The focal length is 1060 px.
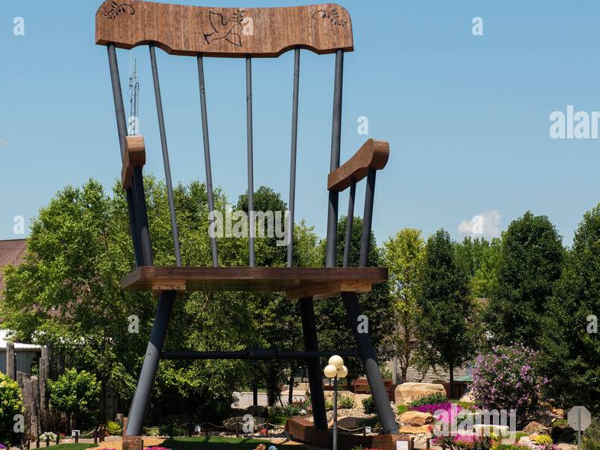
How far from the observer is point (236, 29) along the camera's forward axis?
33.2 m

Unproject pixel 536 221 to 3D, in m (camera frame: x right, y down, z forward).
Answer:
(13.50, -0.16, 61.17)

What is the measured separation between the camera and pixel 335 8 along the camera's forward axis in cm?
3375

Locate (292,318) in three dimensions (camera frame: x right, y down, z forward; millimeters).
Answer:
(-427, 5214, 58435)

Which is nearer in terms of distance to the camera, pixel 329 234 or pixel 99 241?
pixel 329 234

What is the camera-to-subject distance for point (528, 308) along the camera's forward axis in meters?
59.0

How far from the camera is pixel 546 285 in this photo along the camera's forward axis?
2344 inches

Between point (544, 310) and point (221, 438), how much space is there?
26.2 meters

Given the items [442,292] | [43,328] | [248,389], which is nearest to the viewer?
[43,328]

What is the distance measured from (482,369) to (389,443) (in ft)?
41.9

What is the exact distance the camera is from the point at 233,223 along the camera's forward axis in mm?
57522

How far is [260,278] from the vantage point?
31.2 meters

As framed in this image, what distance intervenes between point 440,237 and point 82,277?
1182 inches

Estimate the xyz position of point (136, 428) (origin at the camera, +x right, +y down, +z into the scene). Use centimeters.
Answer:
(-503, 628, 3210)

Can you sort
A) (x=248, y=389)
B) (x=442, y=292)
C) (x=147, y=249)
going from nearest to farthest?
(x=147, y=249), (x=248, y=389), (x=442, y=292)

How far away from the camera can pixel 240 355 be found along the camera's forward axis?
33512 millimetres

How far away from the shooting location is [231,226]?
183 ft

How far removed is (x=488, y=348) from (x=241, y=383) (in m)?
14.8

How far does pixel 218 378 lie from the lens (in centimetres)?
4714

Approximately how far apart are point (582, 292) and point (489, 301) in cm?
2244

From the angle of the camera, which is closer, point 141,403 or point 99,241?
point 141,403

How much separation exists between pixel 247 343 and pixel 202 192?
2899cm

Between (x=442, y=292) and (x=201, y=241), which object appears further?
(x=442, y=292)
